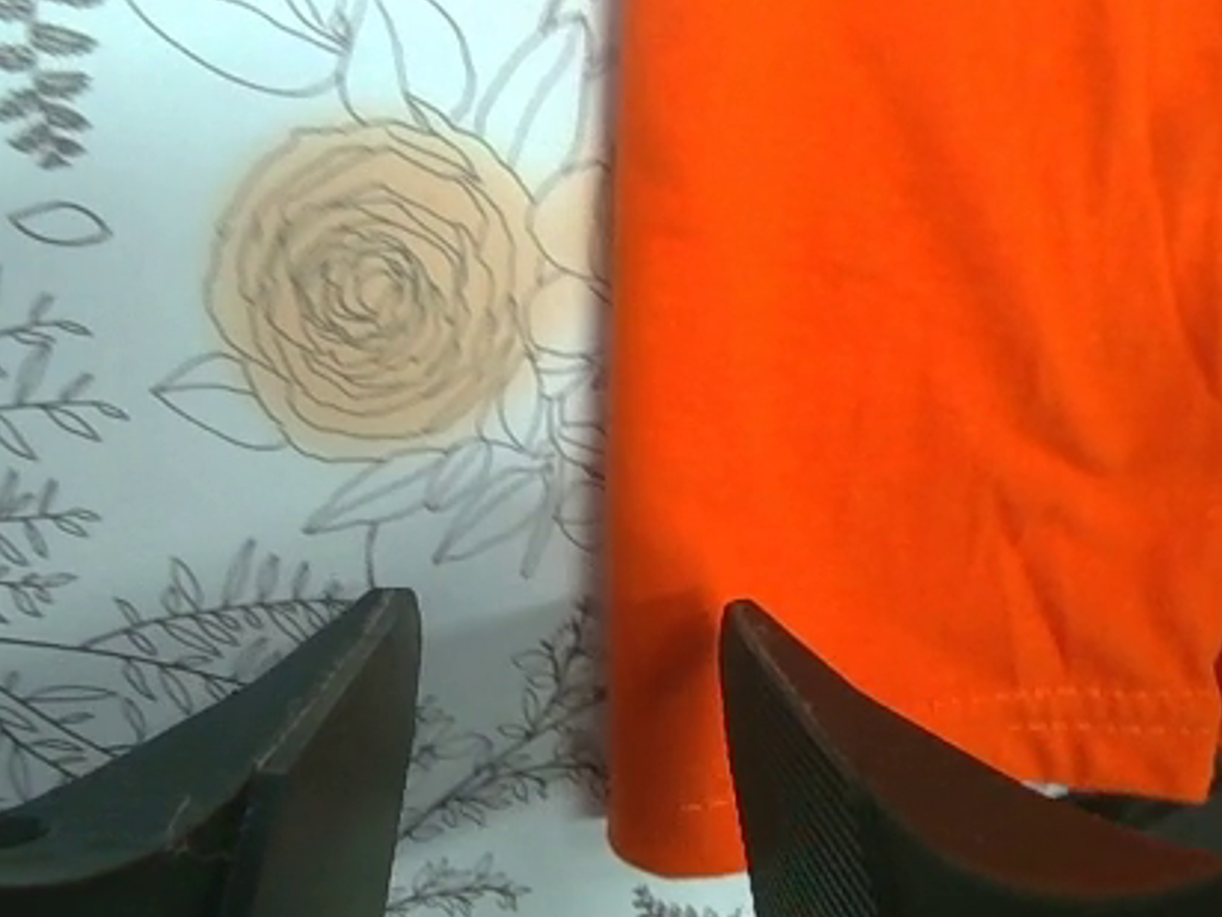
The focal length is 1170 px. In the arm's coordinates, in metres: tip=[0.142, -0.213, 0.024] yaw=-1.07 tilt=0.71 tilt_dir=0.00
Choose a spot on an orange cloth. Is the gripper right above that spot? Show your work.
Orange cloth: pixel (1078, 262)
Spot straight below the gripper: (532, 594)
Error right in the image ≈ 0.085 m
Error up in the image ≈ 0.042 m
Image right, in the arm's axes = (cos(yaw), sin(yaw)) = (cos(-1.07), sin(-1.07)) = (0.480, -0.877)
Image up, in the arm's axes = (-sin(yaw), cos(yaw)) = (0.877, 0.480)
Move = error right * image right + error up * image up = 0.085 * (0.480, -0.877) + 0.042 * (0.877, 0.480) = (0.078, -0.054) m
Target = tip + move = (0.142, -0.213) + (0.078, -0.054) = (0.220, -0.267) m
Distance to move = sqrt(0.078^2 + (-0.054)^2) = 0.095 m
Lined up (within 0.02 m)? 0.095 >= 0.02, so no
